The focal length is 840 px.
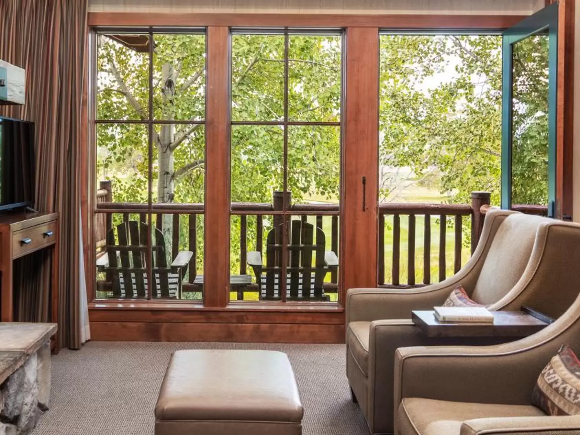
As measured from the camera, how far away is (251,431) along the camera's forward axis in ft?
8.81

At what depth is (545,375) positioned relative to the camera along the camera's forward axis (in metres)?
2.61

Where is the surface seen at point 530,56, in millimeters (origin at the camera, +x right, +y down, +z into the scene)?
(1484, -989, 5371)

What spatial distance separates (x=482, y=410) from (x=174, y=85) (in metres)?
3.80

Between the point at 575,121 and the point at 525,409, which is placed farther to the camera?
the point at 575,121

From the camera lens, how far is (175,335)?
5.63 m

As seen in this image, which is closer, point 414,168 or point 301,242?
point 301,242

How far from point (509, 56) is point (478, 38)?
4.55 metres

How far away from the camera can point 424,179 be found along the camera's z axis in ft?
34.5

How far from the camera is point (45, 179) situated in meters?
5.42

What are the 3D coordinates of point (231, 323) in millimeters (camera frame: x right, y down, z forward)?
(-393, 718, 5651)

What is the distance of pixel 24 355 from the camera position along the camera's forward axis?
3348 millimetres

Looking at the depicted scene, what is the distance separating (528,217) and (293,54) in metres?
4.71

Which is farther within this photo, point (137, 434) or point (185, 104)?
point (185, 104)

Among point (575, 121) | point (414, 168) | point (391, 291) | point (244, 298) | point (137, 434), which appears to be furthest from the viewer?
point (414, 168)

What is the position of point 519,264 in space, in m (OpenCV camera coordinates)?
(0.96, 0.20, 3.58)

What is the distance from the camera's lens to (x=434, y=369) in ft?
9.09

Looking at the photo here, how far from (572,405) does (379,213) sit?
3721 mm

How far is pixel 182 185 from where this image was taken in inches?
235

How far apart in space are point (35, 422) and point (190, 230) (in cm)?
264

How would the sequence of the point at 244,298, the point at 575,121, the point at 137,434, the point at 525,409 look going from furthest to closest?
the point at 244,298, the point at 575,121, the point at 137,434, the point at 525,409

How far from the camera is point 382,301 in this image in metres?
4.20

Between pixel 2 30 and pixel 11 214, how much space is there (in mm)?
1319
